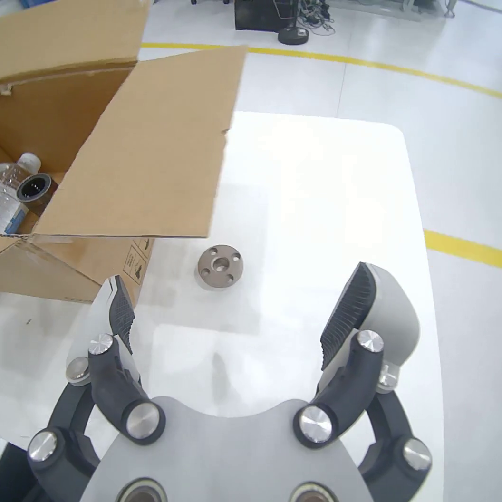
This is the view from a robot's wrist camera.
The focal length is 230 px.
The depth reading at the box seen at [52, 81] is 26.1 centimeters.
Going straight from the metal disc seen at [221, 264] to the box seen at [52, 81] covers 30.6 centimeters.
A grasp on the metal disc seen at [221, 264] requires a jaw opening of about 5.5 centimeters.
